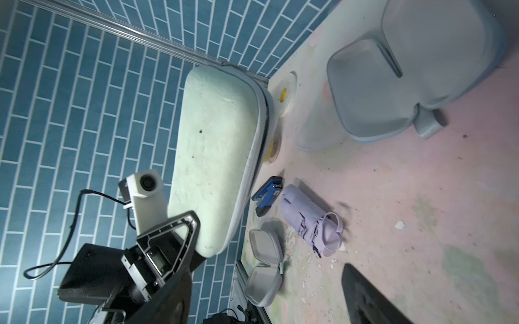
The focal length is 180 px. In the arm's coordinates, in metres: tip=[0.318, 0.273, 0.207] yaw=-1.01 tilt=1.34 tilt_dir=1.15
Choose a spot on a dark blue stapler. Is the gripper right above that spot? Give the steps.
Dark blue stapler: at (269, 191)
Where the gripper would land: (464, 273)
Offset right in the picture: about -0.338 m
Offset up in the picture: about 0.183 m
Picture right, in the arm's axes = (cos(yaw), sin(yaw)) = (cos(-1.01), sin(-1.01)) = (0.532, -0.847)
Picture up, in the arm's axes = (-sin(yaw), cos(yaw)) = (0.847, 0.532)
Move = offset right * picture right + offset up * picture up = -0.338 * (0.532, -0.847) + 0.183 * (0.847, 0.532) = (-0.025, 0.384) m
Goal = tip + move = (0.318, 0.273) + (-0.025, 0.384) = (0.293, 0.657) m
Distance to move = sqrt((-0.025)^2 + 0.384^2) = 0.385 m
Lined up (within 0.02 m)? 0.385 >= 0.02, so no
